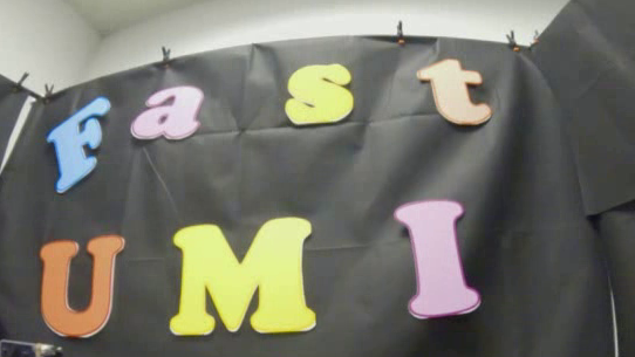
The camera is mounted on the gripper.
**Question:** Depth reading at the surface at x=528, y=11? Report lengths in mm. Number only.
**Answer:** 1705

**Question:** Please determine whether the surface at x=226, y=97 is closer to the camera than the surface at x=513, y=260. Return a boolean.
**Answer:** false

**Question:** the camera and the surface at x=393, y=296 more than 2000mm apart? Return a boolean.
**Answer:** false

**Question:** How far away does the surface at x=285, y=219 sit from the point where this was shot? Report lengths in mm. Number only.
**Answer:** 938

